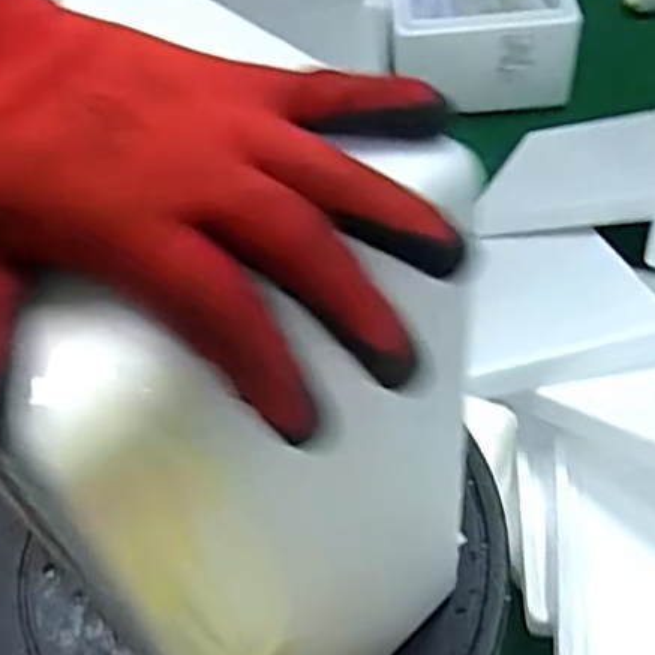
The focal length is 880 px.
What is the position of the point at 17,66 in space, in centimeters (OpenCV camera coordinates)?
(-8.7, -7.3, 25.6)

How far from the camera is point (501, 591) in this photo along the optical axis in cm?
54.3

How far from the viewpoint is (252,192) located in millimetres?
244

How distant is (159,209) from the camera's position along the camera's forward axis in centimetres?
24.0

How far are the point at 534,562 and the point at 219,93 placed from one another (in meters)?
0.572

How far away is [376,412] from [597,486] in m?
0.419

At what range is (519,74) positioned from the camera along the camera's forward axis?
1.261m

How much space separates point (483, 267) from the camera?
3.147 feet

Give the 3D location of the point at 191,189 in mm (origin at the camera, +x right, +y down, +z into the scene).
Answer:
(-37, -37, 243)

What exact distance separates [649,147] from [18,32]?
952 mm

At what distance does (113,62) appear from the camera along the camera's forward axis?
267mm

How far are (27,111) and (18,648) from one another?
0.410m

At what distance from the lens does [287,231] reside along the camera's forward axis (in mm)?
244

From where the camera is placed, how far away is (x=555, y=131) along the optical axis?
3.990ft

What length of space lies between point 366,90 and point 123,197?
9.2 centimetres

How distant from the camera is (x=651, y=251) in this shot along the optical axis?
863mm

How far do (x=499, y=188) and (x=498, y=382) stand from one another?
408mm

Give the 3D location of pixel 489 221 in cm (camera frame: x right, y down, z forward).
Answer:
(19.9, -13.0, 106.8)
